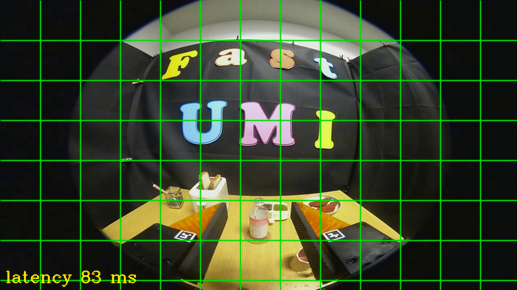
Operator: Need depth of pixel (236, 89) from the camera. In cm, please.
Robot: 73.6 cm.
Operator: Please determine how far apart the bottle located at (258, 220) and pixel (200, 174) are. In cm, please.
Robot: 32.0 cm.
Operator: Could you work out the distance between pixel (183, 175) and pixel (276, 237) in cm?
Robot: 69.0 cm.
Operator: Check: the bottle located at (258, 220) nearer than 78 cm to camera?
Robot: Yes.
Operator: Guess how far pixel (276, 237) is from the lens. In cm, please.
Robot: 35.5 cm.
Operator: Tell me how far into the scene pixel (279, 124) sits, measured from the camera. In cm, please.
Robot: 78.8 cm.
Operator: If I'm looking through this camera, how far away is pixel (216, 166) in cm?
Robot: 75.9 cm.
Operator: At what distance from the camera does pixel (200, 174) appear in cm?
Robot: 49.7 cm.
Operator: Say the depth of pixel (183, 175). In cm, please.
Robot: 73.2 cm.
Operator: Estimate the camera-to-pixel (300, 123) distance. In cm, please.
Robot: 81.2 cm.
